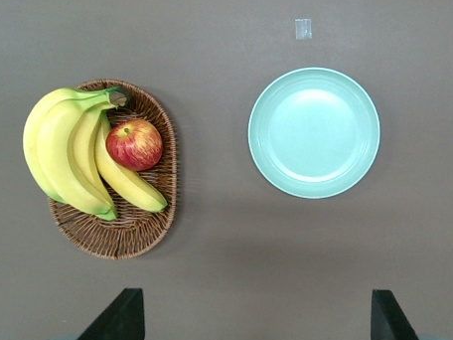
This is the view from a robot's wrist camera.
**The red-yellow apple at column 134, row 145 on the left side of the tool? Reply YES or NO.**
YES

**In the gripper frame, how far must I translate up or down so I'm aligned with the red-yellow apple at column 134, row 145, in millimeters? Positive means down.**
-38

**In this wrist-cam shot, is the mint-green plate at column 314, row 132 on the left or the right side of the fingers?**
right

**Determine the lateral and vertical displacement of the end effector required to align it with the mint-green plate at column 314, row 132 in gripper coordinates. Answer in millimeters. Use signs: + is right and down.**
58, -54

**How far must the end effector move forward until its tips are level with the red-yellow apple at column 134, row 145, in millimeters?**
389

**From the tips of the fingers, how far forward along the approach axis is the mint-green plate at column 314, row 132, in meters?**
0.441

